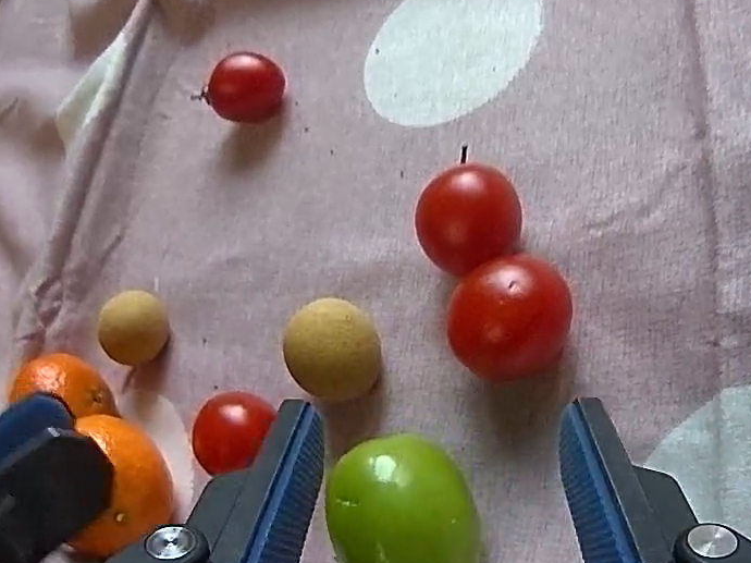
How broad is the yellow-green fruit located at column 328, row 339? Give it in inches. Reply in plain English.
roughly 1.0 in
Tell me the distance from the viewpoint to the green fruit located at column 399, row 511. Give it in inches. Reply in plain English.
It's about 5.2 in away.
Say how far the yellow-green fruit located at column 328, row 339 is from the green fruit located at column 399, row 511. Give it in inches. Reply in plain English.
About 2.1 in.
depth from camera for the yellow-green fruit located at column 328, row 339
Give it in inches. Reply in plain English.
It's 6.8 in away.
